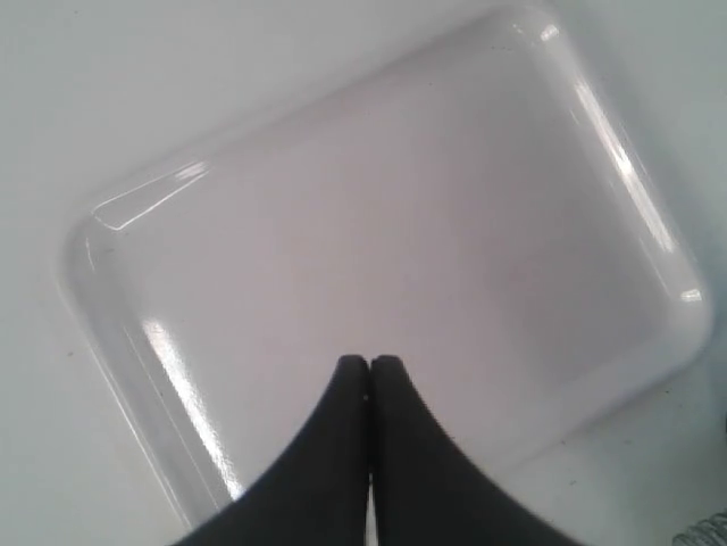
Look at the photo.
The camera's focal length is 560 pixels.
please estimate depth for the point at (698, 114)
Report lengths in metres.
About 0.281 meters.
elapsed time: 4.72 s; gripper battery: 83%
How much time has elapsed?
4.72 s
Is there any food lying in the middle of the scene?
No, there isn't any.
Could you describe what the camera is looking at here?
A shiny, pale rectangular tray with rounded corners sits at an angle on a light surface, with nothing in it. Dark gripper fingers reach in from the bottom edge, and part of a dark coiled or ridged item shows in the lower right corner.
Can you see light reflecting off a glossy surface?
Yes, bright reflections are visible.
How much larger is the depth of the point at (273, 197) than that of the point at (383, 441)? Report lengths in metres.
About 0.183 meters.
